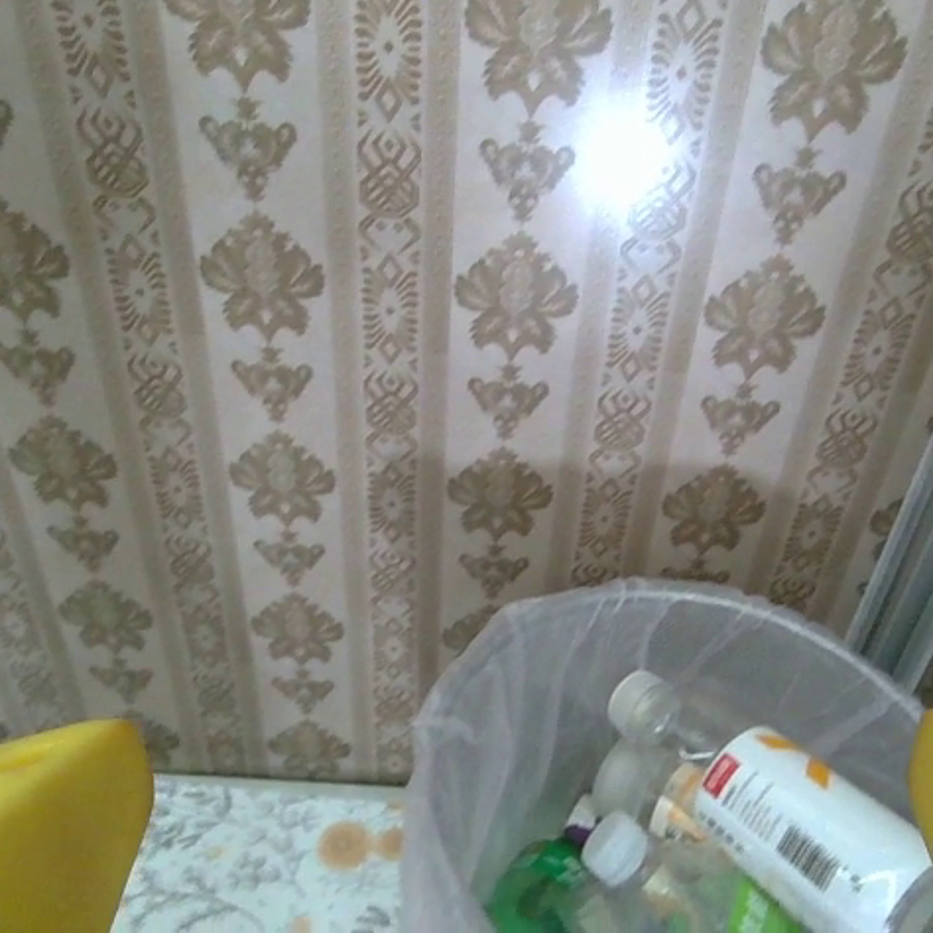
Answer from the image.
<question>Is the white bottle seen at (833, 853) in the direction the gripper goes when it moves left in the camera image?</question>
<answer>No</answer>
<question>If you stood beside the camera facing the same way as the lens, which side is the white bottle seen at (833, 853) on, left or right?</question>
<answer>Right</answer>
